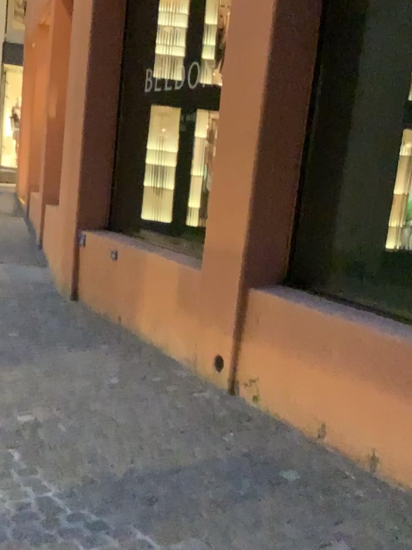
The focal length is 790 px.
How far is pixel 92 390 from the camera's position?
451 centimetres

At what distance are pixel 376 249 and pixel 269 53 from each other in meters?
1.29

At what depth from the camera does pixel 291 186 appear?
15.2ft

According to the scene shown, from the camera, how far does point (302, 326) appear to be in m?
4.10

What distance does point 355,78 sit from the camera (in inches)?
168

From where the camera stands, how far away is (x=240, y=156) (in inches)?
179

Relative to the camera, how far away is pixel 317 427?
3953 mm

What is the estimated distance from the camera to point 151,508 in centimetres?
304

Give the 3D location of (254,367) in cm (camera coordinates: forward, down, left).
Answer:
(449, 53, -28)

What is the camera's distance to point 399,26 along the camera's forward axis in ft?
13.0

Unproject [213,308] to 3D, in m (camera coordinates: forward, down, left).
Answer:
(4.81, 0.21, -0.05)

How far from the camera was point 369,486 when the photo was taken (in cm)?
334

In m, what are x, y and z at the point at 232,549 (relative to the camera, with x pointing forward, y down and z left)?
(2.74, 0.96, -0.09)
